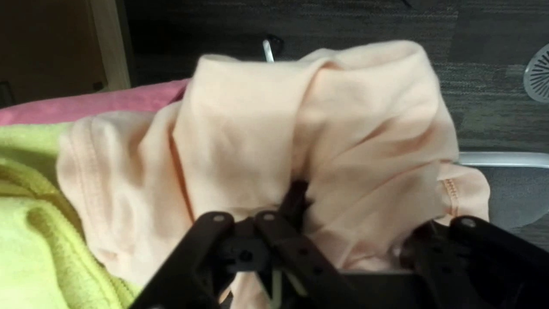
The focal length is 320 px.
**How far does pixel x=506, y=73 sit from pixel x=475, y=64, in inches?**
Around 4.8 inches.

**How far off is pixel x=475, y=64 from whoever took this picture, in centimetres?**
Around 115.4 centimetres.

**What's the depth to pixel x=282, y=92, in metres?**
Around 0.135 metres.

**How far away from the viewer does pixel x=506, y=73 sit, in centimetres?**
Around 116.2 centimetres.

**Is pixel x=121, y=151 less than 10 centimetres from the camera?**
No.

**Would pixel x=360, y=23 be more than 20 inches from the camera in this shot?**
Yes.

